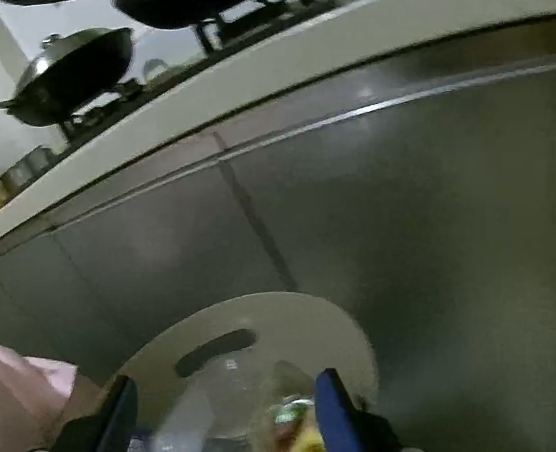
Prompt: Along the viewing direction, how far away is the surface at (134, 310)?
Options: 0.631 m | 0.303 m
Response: 0.631 m

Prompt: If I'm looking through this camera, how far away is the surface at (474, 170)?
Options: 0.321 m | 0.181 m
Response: 0.321 m

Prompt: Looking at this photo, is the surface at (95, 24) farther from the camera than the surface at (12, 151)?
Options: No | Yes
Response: No

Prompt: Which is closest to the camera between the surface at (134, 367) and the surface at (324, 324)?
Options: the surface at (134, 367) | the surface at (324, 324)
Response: the surface at (324, 324)

